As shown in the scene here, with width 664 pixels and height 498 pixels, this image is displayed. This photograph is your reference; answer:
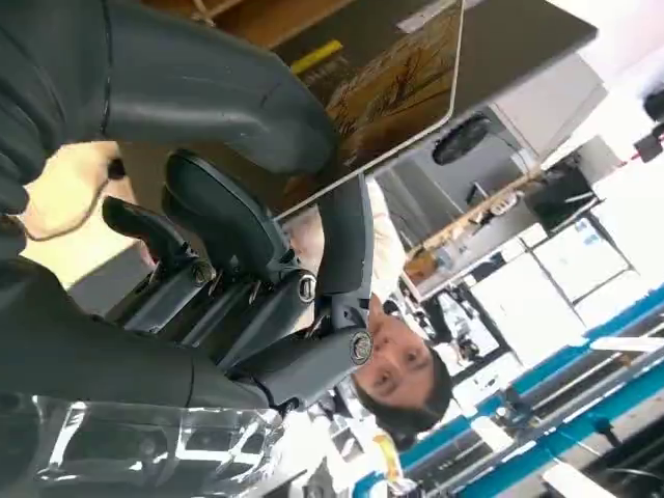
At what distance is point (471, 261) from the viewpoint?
2.942 meters

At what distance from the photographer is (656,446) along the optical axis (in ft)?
9.621

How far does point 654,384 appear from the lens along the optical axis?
3.709m

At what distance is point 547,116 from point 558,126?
0.81 inches

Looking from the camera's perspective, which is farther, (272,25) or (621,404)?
(621,404)

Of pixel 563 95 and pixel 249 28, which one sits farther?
pixel 563 95

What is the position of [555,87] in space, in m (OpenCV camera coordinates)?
(0.293, -0.212, 0.586)

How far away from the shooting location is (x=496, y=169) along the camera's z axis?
2702 millimetres

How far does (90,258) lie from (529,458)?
4156mm

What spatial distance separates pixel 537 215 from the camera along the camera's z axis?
9.163 ft

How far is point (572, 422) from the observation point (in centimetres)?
381.3

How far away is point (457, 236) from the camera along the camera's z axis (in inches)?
114.03

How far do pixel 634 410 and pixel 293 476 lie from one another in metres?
4.448

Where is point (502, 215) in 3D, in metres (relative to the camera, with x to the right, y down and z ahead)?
(1.079, -0.213, 2.838)

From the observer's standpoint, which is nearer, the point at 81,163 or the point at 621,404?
the point at 81,163

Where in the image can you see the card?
(391, 87)

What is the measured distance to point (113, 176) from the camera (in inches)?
21.23

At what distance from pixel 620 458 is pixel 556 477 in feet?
1.508
